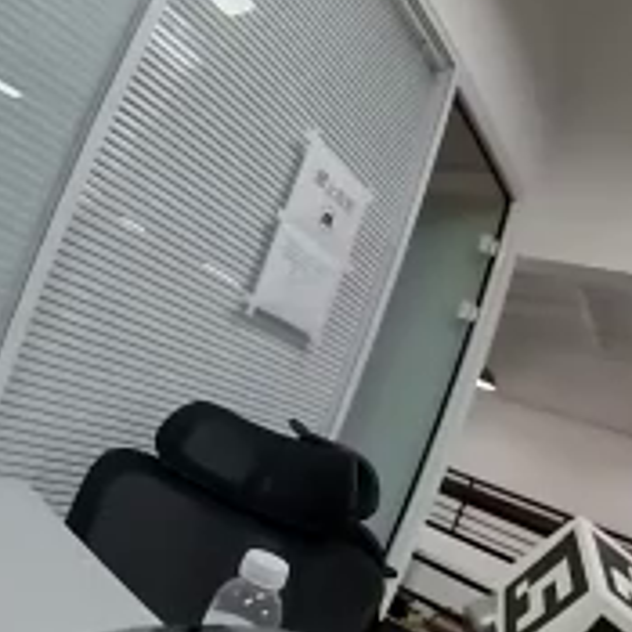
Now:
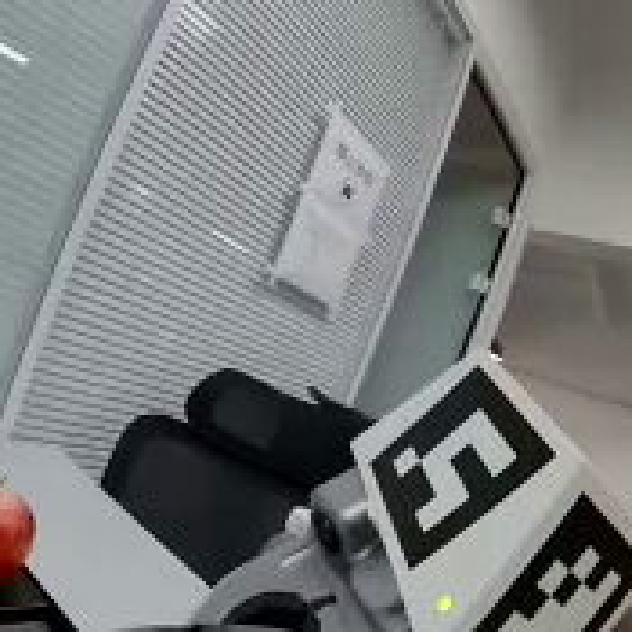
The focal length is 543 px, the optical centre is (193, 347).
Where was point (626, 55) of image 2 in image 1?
[611, 81]
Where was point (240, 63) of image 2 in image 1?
[214, 89]
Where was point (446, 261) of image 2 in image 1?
[431, 290]
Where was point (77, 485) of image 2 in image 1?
[39, 521]
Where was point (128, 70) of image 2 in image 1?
[97, 96]
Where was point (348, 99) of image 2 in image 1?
[327, 126]
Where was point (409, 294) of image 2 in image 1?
[395, 323]
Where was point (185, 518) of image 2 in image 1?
[153, 556]
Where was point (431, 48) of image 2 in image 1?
[412, 75]
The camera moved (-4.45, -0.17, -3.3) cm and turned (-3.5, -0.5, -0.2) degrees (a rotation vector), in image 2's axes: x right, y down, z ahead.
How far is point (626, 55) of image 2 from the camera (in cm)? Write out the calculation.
Same point in image 1: (611, 81)
Lens distortion: too large to triangulate
Depth ≈ 223.5 cm
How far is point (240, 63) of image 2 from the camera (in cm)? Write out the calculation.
Same point in image 1: (214, 89)
Lens distortion: too large to triangulate
Depth ≈ 111.1 cm
